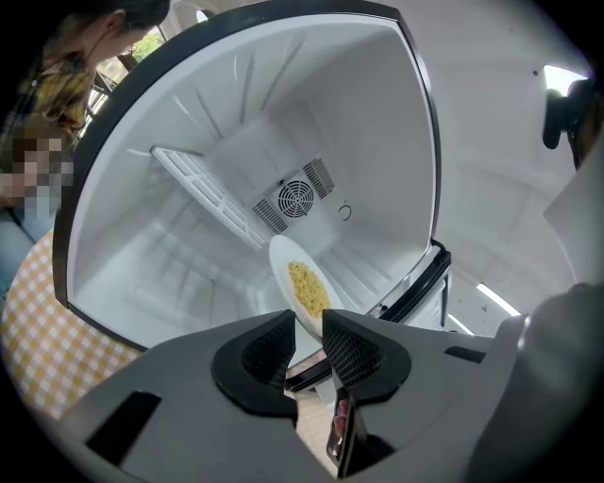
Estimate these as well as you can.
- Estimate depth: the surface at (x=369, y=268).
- 30.3 centimetres, roughly.
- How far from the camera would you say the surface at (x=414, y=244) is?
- Maybe 26.7 centimetres.
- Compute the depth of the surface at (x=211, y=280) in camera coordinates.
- It's about 26.4 centimetres away.
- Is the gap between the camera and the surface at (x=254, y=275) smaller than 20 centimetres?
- no
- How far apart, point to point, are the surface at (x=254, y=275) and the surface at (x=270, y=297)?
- 8.6 centimetres or so.
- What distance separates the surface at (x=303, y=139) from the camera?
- It's roughly 24.7 centimetres from the lens.
